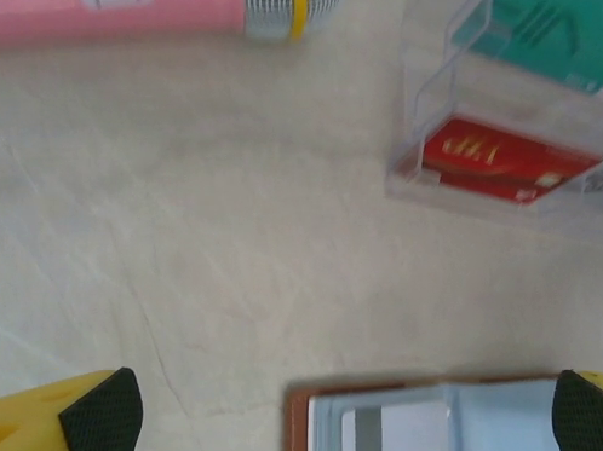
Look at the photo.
In the wrist camera image, does the brown cover at pixel x=297, y=397 need to be moved right or left to be at the teal card?

right

If the brown cover at pixel x=297, y=397 were slid to the teal card, which way would it move in the image, down or up?

up

